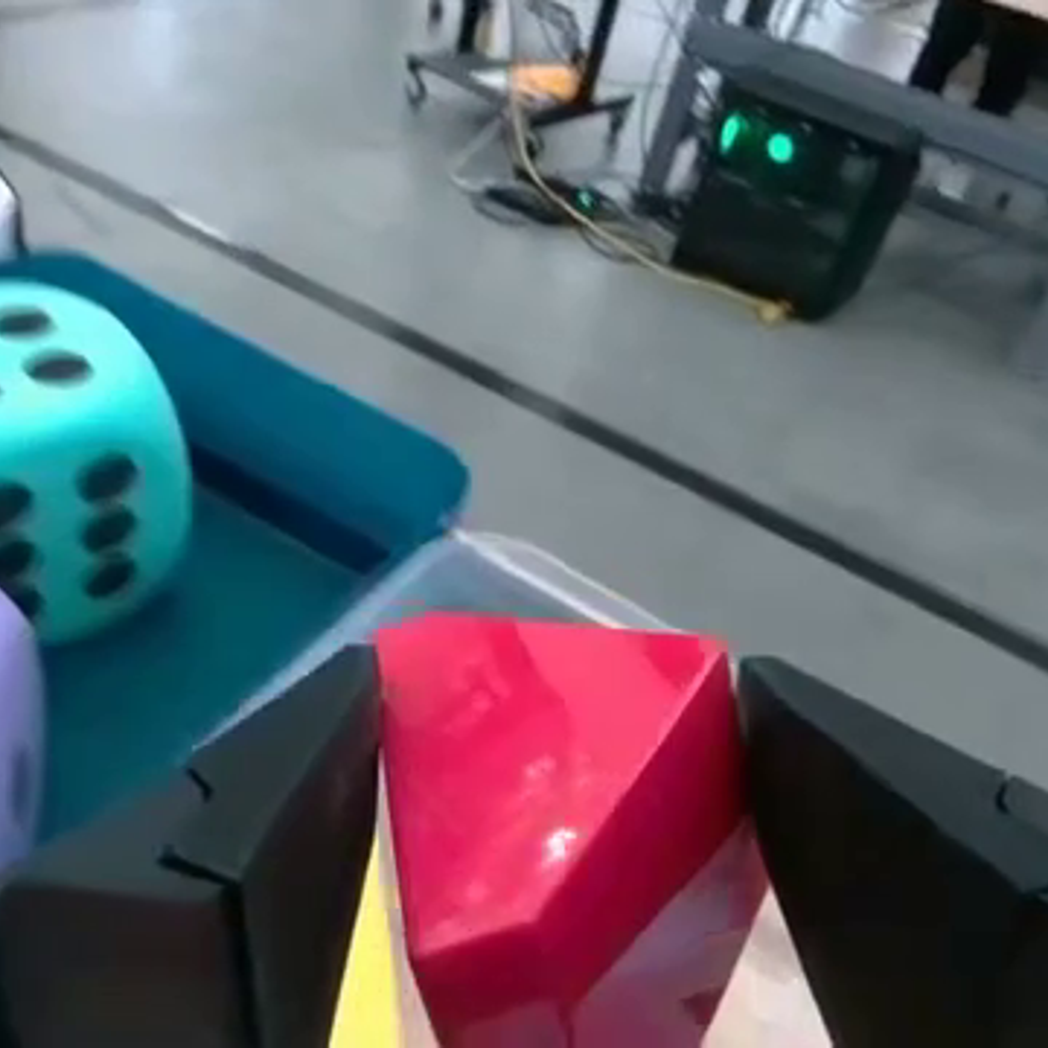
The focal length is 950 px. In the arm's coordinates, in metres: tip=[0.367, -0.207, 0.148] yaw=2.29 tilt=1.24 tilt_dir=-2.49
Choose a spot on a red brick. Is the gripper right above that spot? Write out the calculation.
Red brick: at (557, 787)
Spot straight below the gripper: (562, 688)
Error right in the picture ≈ -0.004 m
Error up in the picture ≈ -0.021 m
Picture right, in the arm's axes = (cos(yaw), sin(yaw)) = (cos(2.29), sin(2.29)) = (-0.659, 0.752)
Picture up, in the arm's axes = (-sin(yaw), cos(yaw)) = (-0.752, -0.659)
Move = error right * picture right + error up * picture up = -0.004 * (-0.659, 0.752) + (-0.021) * (-0.752, -0.659) = (0.018, 0.011) m
New position = tip + move = (0.367, -0.207) + (0.018, 0.011) = (0.385, -0.196) m
Length of the move = sqrt(0.018^2 + 0.011^2) = 0.021 m
Lined up (within 0.02 m)? 0.021 >= 0.02, so no
